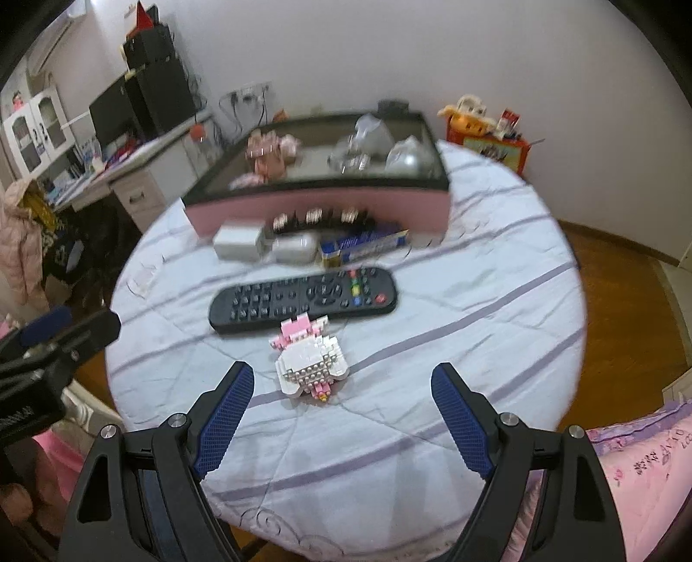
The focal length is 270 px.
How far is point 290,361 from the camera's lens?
0.506 ft

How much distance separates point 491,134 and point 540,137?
0.396 meters

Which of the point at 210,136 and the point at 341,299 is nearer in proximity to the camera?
the point at 341,299

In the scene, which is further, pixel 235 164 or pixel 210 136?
pixel 210 136

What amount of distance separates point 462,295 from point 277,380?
150 mm

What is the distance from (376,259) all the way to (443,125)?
1118 millimetres

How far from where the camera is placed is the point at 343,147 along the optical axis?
0.318m

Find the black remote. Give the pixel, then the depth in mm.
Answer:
[303, 299], 198 mm

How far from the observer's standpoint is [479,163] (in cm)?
31.4

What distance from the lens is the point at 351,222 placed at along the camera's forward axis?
0.227 metres

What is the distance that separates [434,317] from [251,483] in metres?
0.167

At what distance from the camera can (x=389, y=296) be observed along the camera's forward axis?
7.58 inches

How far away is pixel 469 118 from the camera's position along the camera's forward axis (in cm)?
70.1

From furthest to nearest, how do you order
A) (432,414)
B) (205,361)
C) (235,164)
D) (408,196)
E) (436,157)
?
1. (235,164)
2. (436,157)
3. (408,196)
4. (205,361)
5. (432,414)

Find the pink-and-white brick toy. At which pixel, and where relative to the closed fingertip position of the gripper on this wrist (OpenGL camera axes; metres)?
(312, 361), offset (-0.018, -0.002, -0.024)

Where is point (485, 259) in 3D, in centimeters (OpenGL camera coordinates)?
(12.8, 3.3, -21.0)

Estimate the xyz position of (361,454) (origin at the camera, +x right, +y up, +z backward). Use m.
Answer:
(0.012, -0.091, -0.135)

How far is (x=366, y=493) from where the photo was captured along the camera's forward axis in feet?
0.394

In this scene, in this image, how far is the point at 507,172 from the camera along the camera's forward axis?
0.298 m
